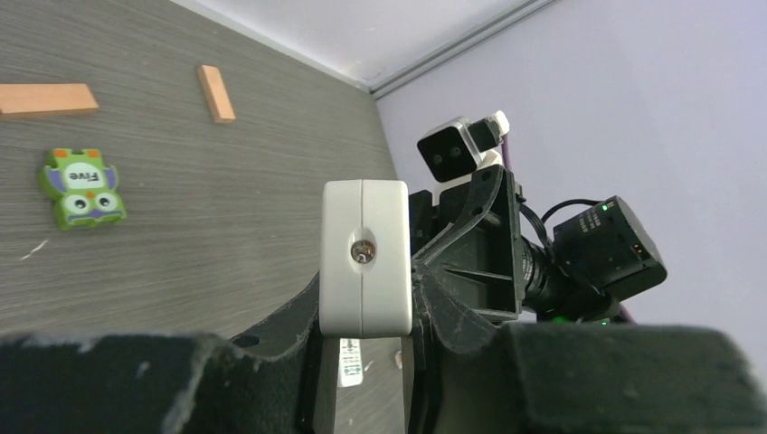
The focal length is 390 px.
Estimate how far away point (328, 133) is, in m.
0.733
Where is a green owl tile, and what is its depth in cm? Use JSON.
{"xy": [78, 183], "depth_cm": 34.0}
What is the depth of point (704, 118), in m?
0.657
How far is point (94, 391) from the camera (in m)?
0.031
